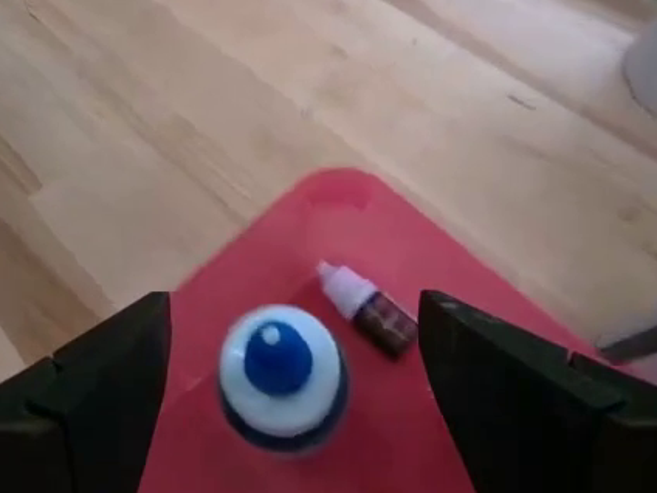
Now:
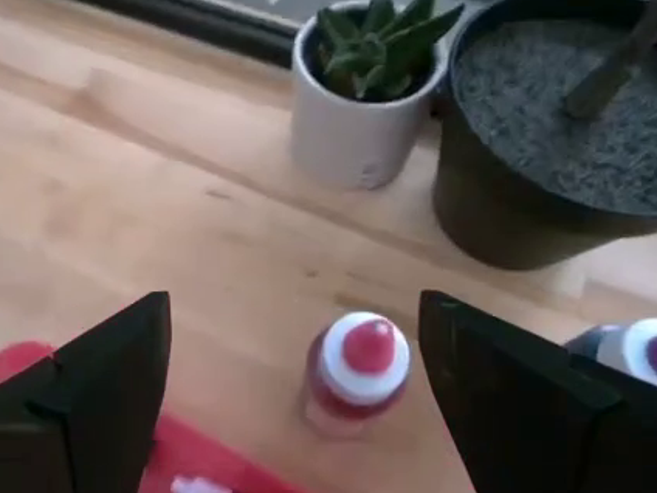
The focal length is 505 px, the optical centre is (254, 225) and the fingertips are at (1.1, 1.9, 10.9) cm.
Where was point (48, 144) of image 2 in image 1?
[332, 10]
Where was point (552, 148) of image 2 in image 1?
out of view
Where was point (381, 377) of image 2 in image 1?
out of view
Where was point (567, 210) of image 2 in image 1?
out of view
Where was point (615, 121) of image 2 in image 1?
out of view
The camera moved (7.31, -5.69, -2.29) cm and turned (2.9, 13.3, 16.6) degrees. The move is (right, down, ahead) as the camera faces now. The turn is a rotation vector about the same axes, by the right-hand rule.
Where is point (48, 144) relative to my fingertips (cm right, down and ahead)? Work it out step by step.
In image 1: (332, 10)
Lens distortion: small
With the camera's turn undone = (332, 10) rotated by (-2.9, -13.3, -16.6) degrees = (155, 42)
Shift in x = 155 - 48 = 107 px
Pixels from centre = 155 - 254 = -99 px
Depth = (focal length * move right - pixels from centre * move ahead) / shift = (505 * 7.31 - (-99) * (-2.29)) / 107 = (3691.55 - 226.71) / 107 = 3464.84 / 107 = 32.4 cm
Right of the camera = (x - centre x) * depth / focal length = (48 - 254) * 32.4 / 505 = -13.2 cm
Down from the camera = (y - centre y) * depth / focal length = (144 - 225) * 32.4 / 505 = -5.2 cm
Offset = (right, down, depth) - fingertips = (-13.2, -5.2, 32.4) - (1.1, 1.9, 10.9) = (-14.3, -7.1, 21.5) cm
Is that point where the fingertips would close? no
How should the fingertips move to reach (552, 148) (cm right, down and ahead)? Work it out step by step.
In image 1: out of view, so can't triangulate
Depth ~ 20.6 cm
Right of the camera ~ 12.3 cm
Down from the camera ~ -3.2 cm
Offset = (right, down, depth) - fingertips = (12.3, -3.2, 20.6) - (1.1, 1.9, 10.9) = (11.2, -5.1, 9.7) cm
Is that point where the fingertips would close? no
